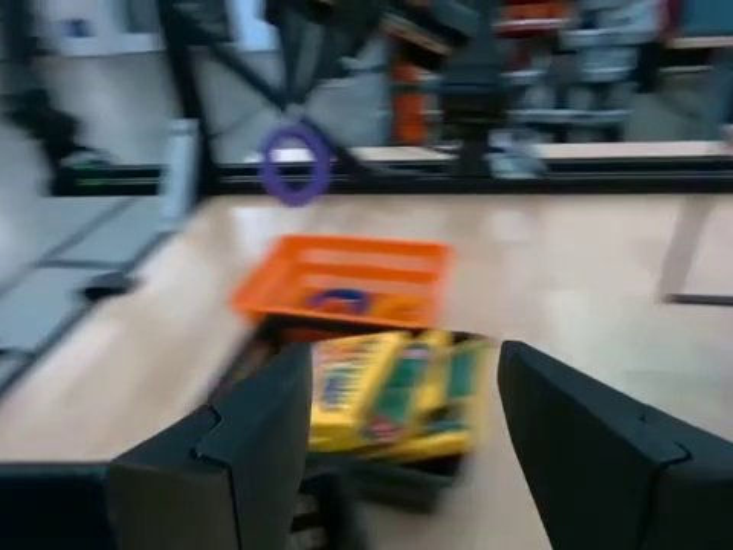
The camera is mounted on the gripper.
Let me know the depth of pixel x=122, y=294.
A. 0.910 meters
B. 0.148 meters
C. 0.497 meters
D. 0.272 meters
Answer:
C
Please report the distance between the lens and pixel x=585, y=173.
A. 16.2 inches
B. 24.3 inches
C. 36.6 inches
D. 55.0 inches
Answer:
B
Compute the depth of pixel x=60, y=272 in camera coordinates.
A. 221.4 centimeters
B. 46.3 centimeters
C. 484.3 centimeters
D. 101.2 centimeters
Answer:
A
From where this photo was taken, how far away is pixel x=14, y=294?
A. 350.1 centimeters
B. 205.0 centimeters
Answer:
B
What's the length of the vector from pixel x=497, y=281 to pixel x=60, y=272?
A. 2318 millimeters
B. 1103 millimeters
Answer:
A
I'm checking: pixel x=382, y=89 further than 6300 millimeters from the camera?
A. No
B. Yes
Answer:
A
